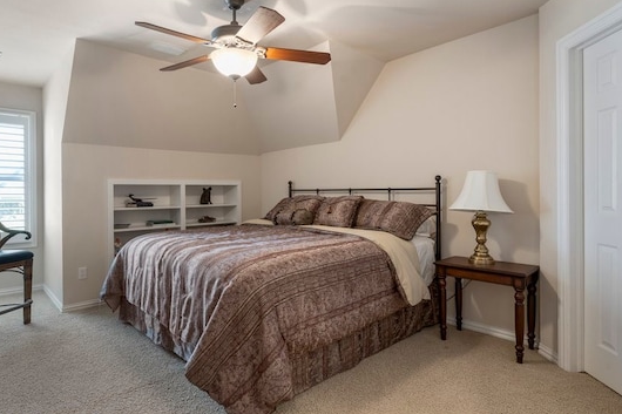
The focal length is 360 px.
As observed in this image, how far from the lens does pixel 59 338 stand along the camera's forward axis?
285 cm

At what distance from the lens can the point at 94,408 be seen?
6.42ft

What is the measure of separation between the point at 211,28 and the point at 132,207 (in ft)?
7.35

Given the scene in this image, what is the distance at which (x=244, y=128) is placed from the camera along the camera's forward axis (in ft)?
15.4

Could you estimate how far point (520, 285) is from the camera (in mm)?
2555

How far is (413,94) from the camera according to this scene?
3.55m

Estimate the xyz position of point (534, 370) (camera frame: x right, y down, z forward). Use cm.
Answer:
(147, 108, 254)

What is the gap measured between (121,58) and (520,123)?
3.58m

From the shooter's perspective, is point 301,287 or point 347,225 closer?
point 301,287

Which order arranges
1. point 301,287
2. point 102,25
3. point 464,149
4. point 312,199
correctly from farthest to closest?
point 312,199
point 464,149
point 102,25
point 301,287

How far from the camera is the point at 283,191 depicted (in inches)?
193

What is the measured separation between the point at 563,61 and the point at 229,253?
8.27ft

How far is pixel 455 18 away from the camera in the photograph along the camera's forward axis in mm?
2811

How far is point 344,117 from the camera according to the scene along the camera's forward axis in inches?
155

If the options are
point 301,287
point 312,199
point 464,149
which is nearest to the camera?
point 301,287

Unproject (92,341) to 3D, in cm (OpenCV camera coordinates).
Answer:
(-177, 109, 280)

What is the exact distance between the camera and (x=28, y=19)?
2536 mm

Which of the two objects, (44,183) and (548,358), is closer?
(548,358)

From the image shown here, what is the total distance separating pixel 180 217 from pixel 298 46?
8.16ft

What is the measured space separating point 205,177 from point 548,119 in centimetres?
369

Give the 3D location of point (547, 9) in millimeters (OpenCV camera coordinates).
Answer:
(1661, -1398, 2588)

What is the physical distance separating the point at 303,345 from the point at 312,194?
2608mm

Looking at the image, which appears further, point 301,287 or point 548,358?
point 548,358
